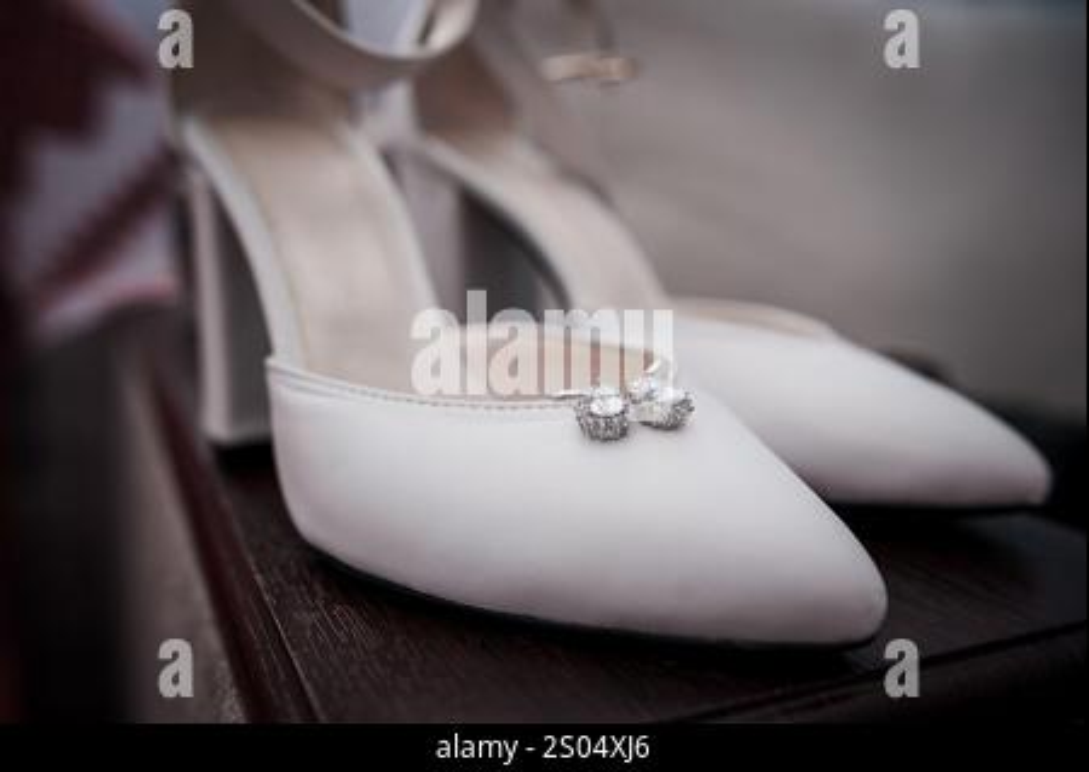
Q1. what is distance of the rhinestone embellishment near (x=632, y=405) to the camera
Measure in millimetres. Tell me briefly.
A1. Its depth is about 200mm.

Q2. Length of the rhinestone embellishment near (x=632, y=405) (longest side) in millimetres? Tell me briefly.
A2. It's 20mm long.

